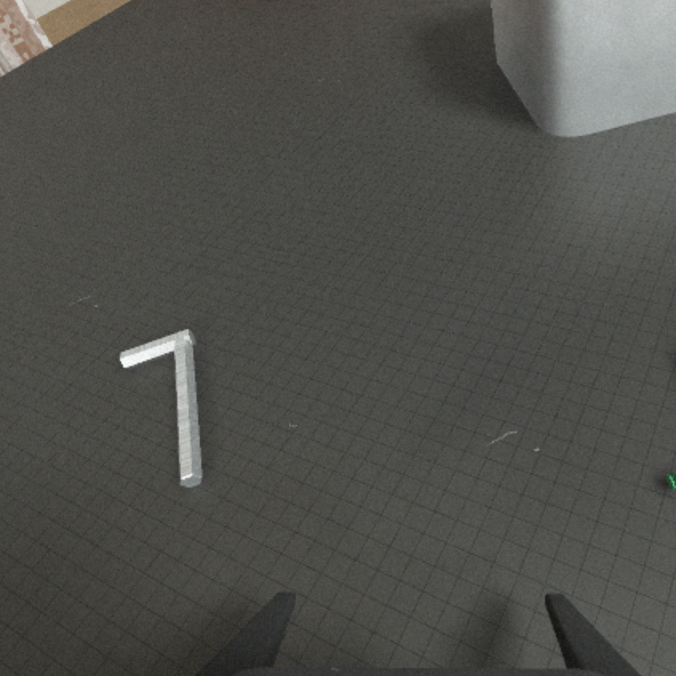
Say whether the arm needs to shift left or right to align with the hex key.
Left!

How far do I shift left or right to line up with point [178, 590]?
Best guess: 8.1 centimetres to the left.

For alignment with point [339, 106], what lateral step should the arm take?
Roughly 5.6 centimetres to the left for point [339, 106].

What's the along-axis gap between the gripper tips and the hex key?
9.6 centimetres.

How far in the gripper's pointing direction does point [339, 106] lie beyond the fingertips?
Roughly 28.1 centimetres.

Quick check: fingertips to point [178, 590], along the approach axis, how far?
4.1 centimetres forward.

Vertically, in the gripper's view, how far is the hex key from the jaws' center line?
It's 3.4 centimetres up.

